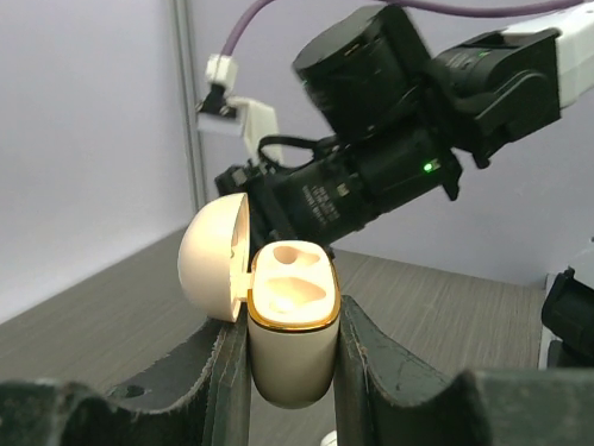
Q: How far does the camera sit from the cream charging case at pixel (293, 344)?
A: 4.1 inches
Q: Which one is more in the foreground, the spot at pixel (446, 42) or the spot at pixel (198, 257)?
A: the spot at pixel (198, 257)
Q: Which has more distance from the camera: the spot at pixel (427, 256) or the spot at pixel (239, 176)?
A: the spot at pixel (427, 256)
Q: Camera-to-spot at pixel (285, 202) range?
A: 12.2 inches
